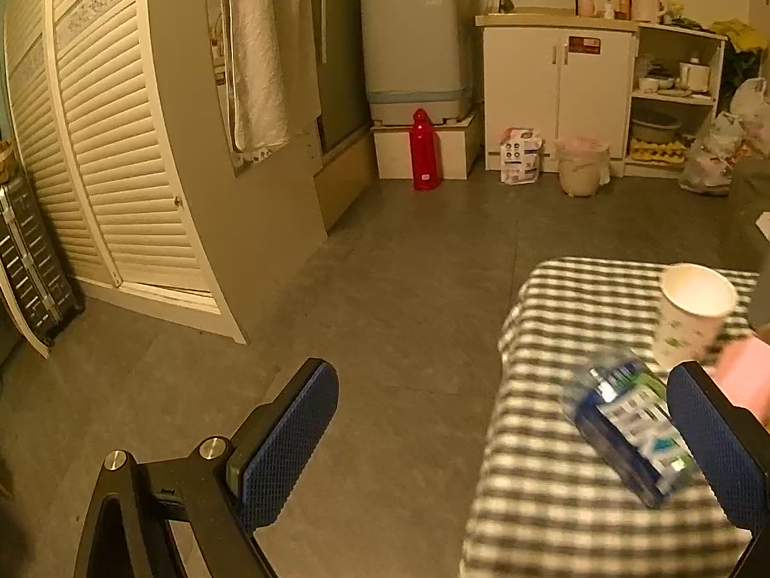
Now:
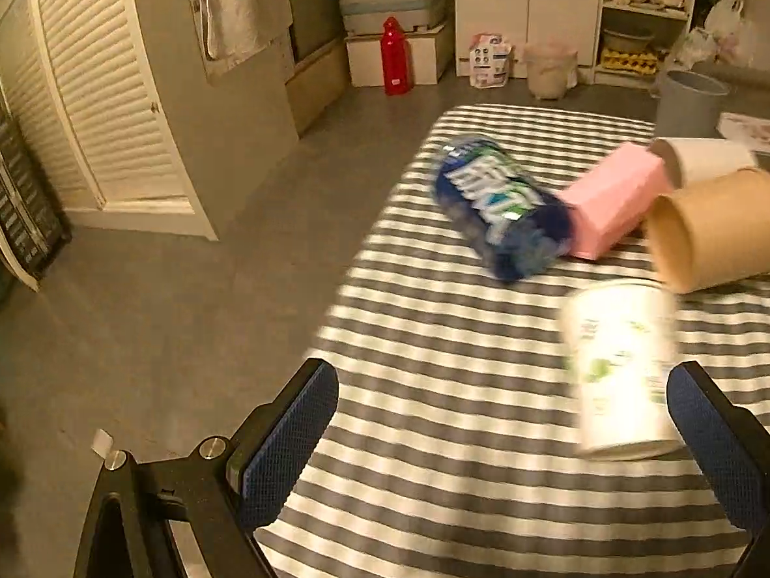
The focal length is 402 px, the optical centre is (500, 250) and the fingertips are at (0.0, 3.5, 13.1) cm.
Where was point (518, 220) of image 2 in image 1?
[685, 468]
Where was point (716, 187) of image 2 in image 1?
out of view
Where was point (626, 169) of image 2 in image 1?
[757, 373]
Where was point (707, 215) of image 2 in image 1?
out of view
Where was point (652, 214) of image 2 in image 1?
out of view
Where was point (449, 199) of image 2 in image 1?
[596, 429]
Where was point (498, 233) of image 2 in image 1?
[668, 484]
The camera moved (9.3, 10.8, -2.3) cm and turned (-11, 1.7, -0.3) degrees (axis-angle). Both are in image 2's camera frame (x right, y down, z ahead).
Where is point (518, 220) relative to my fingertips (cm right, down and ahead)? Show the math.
Match in image 1: (685, 468)
Lens distortion: too large to triangulate
Depth by eye ≈ 23.8 cm
Right of the camera = (x - centre x) · depth / focal length = (518 - 500) · 23.8 / 402 = 1.1 cm
Down from the camera = (y - centre y) · depth / focal length = (220 - 250) · 23.8 / 402 = -1.8 cm
Offset = (right, down, depth) - fingertips = (1.1, -1.8, 23.8) - (0.0, 3.5, 13.1) = (1.1, -5.3, 10.7) cm
Between the fingers? no
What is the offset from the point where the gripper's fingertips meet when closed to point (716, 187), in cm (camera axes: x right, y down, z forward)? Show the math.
Match in image 1: out of view, so can't triangulate
Depth by eye ≈ 24.9 cm
Right of the camera ≈ 15.0 cm
Down from the camera ≈ -4.4 cm
Offset = (right, down, depth) - fingertips = (15.0, -4.4, 24.9) - (0.0, 3.5, 13.1) = (15.0, -7.9, 11.8) cm
Between the fingers? no
